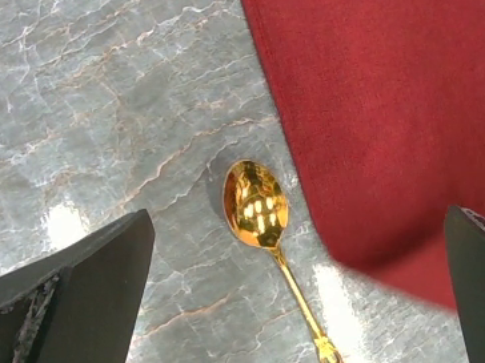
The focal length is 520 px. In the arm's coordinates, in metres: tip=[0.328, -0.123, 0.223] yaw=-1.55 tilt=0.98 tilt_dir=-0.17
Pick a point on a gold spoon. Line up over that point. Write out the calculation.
Gold spoon: at (256, 201)
Where the gripper would land: (215, 206)
Offset right in the image ~ 0.021 m
Offset up in the image ~ 0.004 m
Image right, in the arm's axes = (cos(yaw), sin(yaw)) = (cos(-1.55), sin(-1.55)) = (0.021, -1.000)
Image up, in the arm's axes = (-sin(yaw), cos(yaw)) = (1.000, 0.021)
Move = offset right * image right + offset up * image up = 0.021 * (0.021, -1.000) + 0.004 * (1.000, 0.021) = (0.004, -0.021) m
Goal = tip + move = (0.328, -0.123) + (0.004, -0.021) = (0.332, -0.144) m
Distance to move = sqrt(0.004**2 + (-0.021)**2) = 0.021 m
Lined up already (within 0.02 m)? 0.021 >= 0.02, so no
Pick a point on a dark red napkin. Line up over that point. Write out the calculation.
Dark red napkin: at (484, 15)
Where the gripper would land: (215, 206)
Offset right in the image ~ 0.210 m
Offset up in the image ~ 0.150 m
Image right, in the arm's axes = (cos(yaw), sin(yaw)) = (cos(-1.55), sin(-1.55)) = (0.021, -1.000)
Image up, in the arm's axes = (-sin(yaw), cos(yaw)) = (1.000, 0.021)
Move = offset right * image right + offset up * image up = 0.210 * (0.021, -1.000) + 0.150 * (1.000, 0.021) = (0.154, -0.207) m
Goal = tip + move = (0.328, -0.123) + (0.154, -0.207) = (0.482, -0.330) m
Distance to move = sqrt(0.154**2 + (-0.207)**2) = 0.258 m
Lined up already (within 0.02 m)? 0.258 >= 0.02, so no
